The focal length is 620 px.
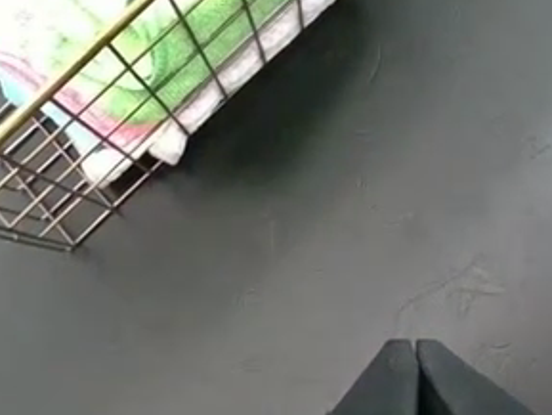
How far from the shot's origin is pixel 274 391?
294 millimetres

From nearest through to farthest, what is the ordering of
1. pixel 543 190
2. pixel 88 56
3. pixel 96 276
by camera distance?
pixel 88 56 → pixel 543 190 → pixel 96 276

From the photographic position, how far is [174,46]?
0.923 ft

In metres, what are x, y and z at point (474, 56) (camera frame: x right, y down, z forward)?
(0.105, -0.080, 0.323)

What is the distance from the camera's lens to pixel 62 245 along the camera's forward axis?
1.158ft

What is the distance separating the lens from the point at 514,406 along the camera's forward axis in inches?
2.82

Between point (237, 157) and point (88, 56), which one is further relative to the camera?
point (237, 157)

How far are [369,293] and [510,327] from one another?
69 millimetres

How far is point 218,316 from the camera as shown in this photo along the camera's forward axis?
0.32 m

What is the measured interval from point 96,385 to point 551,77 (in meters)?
0.28

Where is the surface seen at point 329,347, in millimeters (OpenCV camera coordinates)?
(26, 67, 294)

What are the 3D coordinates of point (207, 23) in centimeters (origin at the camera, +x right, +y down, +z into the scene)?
(-2.9, -8.1, 28.9)

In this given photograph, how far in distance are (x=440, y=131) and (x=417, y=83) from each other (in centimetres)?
3.1

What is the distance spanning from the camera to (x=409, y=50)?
13.19 inches

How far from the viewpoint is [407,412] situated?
0.07 meters

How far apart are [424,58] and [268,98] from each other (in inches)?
3.45

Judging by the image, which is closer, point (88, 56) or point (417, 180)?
point (88, 56)

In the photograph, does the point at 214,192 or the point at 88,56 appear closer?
the point at 88,56

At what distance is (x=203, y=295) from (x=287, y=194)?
6.8cm

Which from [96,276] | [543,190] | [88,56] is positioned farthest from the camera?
[96,276]

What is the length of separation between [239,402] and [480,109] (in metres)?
0.19

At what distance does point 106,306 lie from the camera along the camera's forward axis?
33.5 centimetres

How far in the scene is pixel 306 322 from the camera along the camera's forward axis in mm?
301
